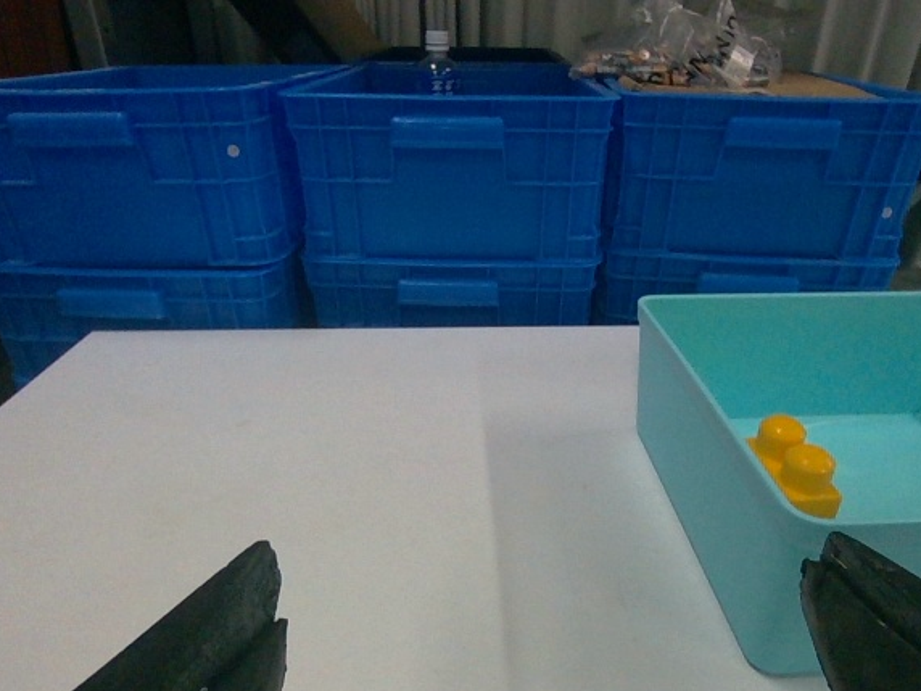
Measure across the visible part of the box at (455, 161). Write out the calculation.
Real size: about 28.9 cm
Edge pixels: (301, 159), (605, 163)
Size in pixels = sqrt((605 - 301)^2 + (163 - 159)^2) = 304 px
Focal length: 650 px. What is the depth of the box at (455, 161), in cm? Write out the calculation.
Distance from the camera = focal length * real size / size in pixels = 650 * 28.9 / 304 = 61.8 cm
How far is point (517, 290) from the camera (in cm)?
67.4
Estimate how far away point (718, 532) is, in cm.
32.3
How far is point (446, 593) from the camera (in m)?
0.345
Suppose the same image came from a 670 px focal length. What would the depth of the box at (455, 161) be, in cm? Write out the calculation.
Distance from the camera = focal length * real size / size in pixels = 670 * 28.9 / 304 = 63.7 cm
